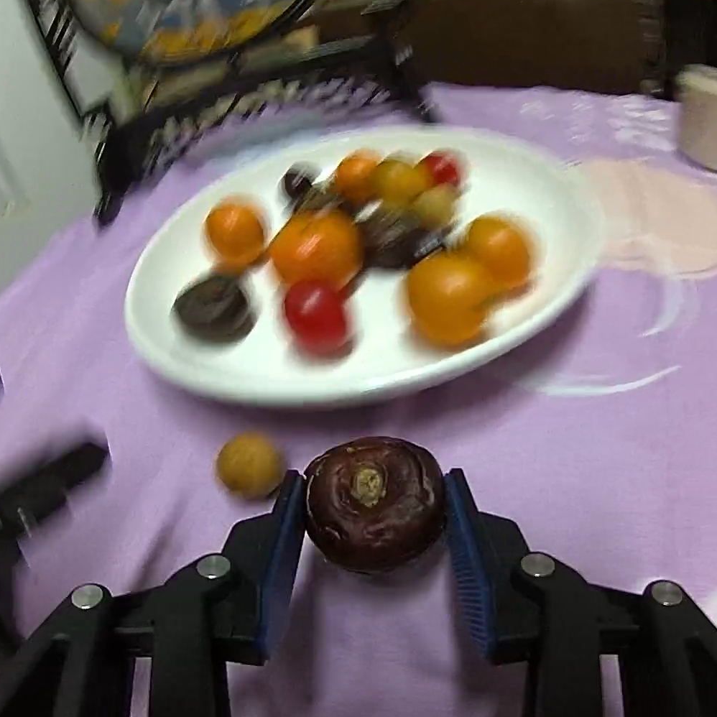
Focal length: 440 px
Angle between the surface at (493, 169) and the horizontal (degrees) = 39°
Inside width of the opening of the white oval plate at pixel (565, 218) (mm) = 248 millimetres
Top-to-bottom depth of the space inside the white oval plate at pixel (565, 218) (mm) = 29 millimetres
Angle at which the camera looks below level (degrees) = 45°
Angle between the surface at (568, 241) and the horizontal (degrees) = 48°
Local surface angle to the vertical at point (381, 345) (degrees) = 87°
